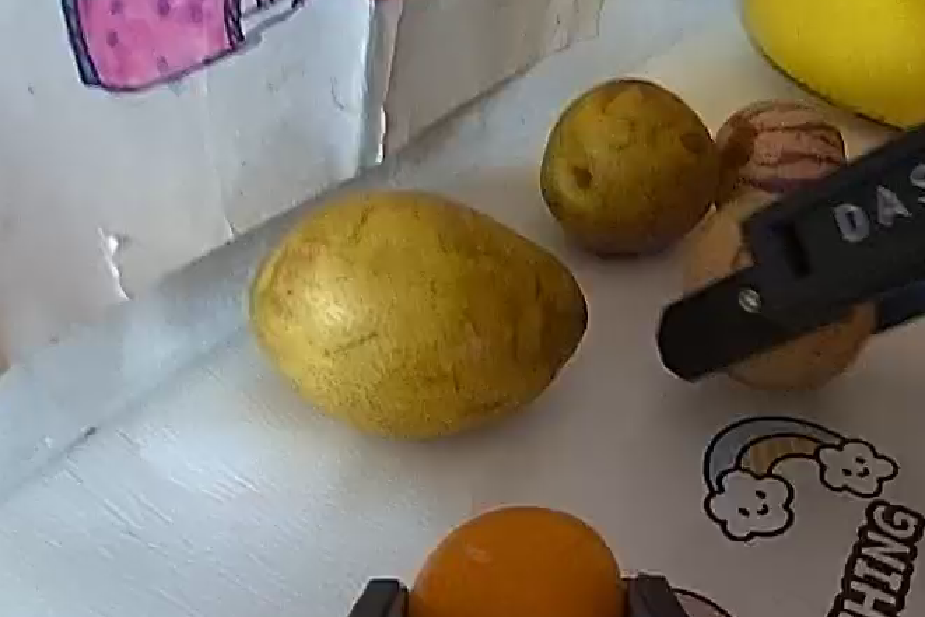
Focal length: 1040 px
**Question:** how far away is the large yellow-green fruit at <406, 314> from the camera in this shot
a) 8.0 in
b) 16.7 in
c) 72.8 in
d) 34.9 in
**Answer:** a

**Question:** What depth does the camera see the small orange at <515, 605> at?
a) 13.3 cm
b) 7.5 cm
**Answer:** a

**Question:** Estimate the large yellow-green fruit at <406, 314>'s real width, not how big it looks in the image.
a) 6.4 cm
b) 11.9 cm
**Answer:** a

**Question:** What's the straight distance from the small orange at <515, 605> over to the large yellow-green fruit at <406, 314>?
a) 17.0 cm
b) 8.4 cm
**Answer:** b

